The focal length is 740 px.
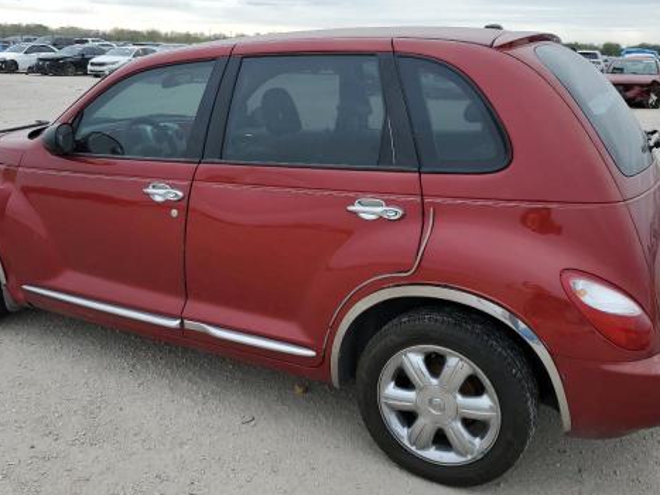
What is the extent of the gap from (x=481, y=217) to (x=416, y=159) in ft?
1.17

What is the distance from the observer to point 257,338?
3.30m

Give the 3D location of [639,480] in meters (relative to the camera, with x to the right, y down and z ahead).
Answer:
(1.29, 0.97, 3.15)

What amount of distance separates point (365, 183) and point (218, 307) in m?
0.96

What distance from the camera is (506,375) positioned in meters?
2.76

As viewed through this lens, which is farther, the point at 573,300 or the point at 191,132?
the point at 191,132

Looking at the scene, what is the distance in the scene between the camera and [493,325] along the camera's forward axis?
2.83 meters

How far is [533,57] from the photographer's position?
295 cm

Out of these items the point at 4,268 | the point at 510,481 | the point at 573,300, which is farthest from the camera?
the point at 4,268

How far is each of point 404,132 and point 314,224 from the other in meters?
0.52

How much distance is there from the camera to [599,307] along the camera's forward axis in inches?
103

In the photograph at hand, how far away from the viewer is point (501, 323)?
2.82 metres

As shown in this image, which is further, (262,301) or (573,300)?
(262,301)

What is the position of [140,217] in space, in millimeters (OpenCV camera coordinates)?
(-904, -145, 3508)

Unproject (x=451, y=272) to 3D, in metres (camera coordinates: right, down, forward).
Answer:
(0.45, 0.09, 2.77)

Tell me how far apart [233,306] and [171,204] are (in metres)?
0.55

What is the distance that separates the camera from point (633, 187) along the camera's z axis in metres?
2.84

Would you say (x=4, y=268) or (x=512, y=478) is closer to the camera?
(x=512, y=478)

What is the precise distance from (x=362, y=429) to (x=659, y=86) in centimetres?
2104

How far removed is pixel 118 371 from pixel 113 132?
4.14ft

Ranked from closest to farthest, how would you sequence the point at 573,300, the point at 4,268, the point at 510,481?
the point at 573,300 < the point at 510,481 < the point at 4,268

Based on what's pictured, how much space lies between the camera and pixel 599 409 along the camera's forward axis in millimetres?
2710

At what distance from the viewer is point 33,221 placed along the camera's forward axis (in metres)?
3.90
